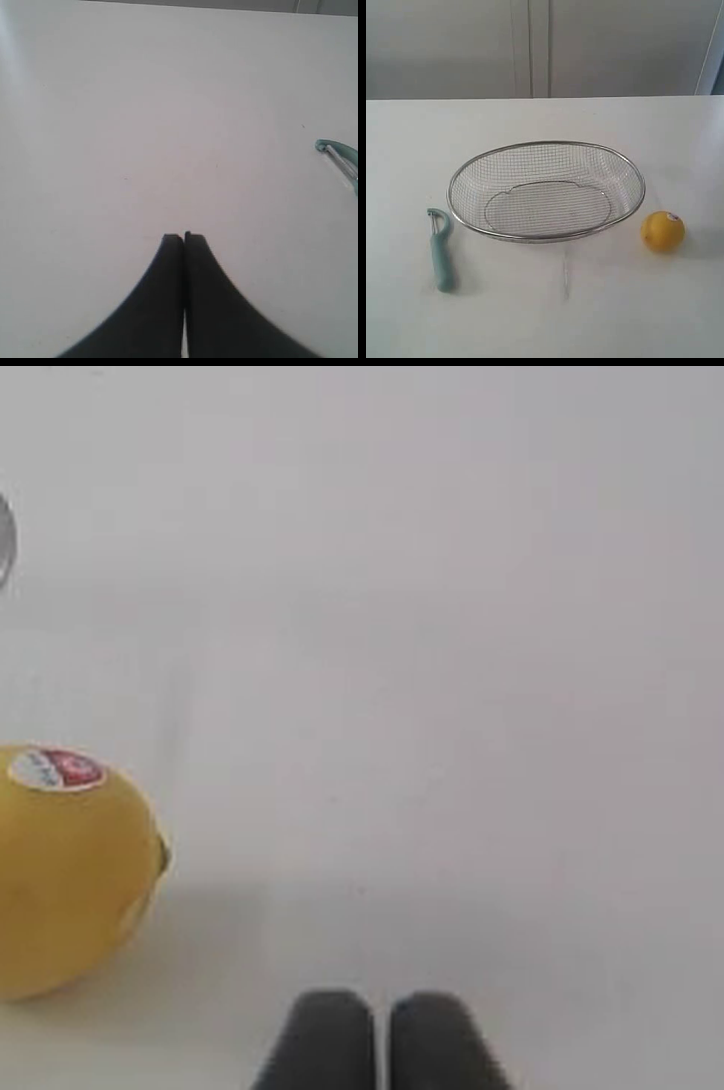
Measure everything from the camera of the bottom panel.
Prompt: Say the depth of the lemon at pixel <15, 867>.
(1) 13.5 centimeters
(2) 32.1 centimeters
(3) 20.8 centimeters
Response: 2

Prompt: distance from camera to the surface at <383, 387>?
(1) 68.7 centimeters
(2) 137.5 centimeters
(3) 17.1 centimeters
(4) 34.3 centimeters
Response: 1

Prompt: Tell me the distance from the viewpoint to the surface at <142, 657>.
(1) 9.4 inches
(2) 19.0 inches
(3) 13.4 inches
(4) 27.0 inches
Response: 2

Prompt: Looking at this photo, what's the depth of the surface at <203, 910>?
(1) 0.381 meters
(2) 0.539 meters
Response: 1

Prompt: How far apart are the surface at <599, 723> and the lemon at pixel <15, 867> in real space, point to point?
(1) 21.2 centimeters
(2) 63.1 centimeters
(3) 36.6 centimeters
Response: 1

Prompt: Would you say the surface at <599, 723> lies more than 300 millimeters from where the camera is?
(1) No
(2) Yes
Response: 2

